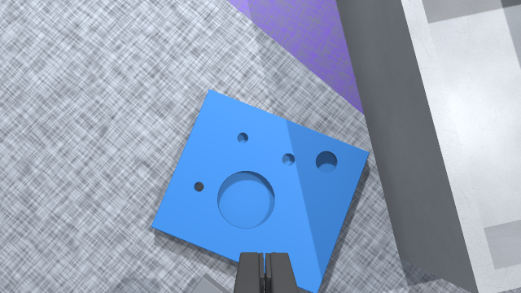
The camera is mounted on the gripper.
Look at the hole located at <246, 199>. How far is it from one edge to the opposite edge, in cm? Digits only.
4
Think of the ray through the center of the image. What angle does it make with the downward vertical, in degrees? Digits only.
6
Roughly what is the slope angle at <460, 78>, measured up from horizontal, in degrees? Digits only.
0
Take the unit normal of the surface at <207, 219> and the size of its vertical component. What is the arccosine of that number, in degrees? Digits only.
0
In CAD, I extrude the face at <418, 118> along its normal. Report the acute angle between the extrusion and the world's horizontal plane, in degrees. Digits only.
0
